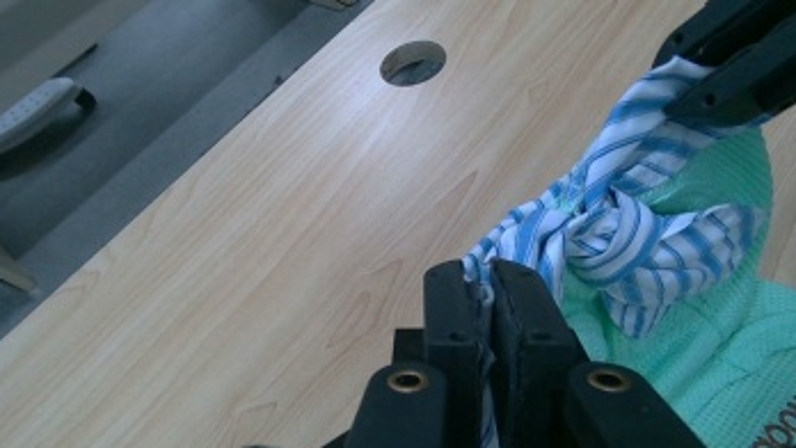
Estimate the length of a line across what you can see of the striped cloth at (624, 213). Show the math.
Real size ≈ 4.4 cm
Edges: (575, 165), (700, 288)
Size in the image = sqrt((700 - 575)^2 + (288 - 165)^2) = 175 px
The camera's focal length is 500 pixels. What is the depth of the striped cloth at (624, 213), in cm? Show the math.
Distance from the camera = focal length * real size / size in the image = 500 * 4.4 / 175 = 12.6 cm
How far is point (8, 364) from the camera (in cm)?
30.0
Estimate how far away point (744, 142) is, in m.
0.143
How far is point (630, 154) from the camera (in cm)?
13.2
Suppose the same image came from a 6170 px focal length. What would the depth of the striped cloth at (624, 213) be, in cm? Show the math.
Distance from the camera = focal length * real size / size in the image = 6170 * 4.4 / 175 = 155.1 cm
